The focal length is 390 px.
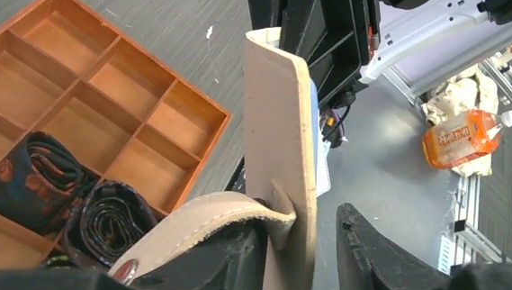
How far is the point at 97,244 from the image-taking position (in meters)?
0.42

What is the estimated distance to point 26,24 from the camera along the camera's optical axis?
48.6 cm

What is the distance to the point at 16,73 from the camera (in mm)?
480

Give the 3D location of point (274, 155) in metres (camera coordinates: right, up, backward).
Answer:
(0.007, -0.004, -0.141)

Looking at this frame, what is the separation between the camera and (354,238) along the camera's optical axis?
9.8cm

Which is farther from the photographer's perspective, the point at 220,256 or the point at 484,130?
the point at 484,130

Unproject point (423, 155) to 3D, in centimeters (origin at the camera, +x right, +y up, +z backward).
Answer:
(38.8, -2.6, -85.9)

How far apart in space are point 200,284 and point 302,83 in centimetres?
7.2

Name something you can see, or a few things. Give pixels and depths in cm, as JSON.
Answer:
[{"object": "cover", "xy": [284, 148], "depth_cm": 13.2}, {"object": "strap", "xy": [194, 215], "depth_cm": 13.2}]

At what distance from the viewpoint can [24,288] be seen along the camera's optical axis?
0.04m

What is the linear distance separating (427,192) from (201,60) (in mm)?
550

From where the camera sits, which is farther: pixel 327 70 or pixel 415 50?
pixel 415 50

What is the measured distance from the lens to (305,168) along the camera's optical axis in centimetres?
11.9

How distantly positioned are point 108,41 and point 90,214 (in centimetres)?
23.3

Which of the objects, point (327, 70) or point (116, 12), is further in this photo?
point (116, 12)

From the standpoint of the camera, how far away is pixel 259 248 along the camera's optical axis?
11.5 cm

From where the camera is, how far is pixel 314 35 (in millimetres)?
208

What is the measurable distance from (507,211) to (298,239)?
3.17m
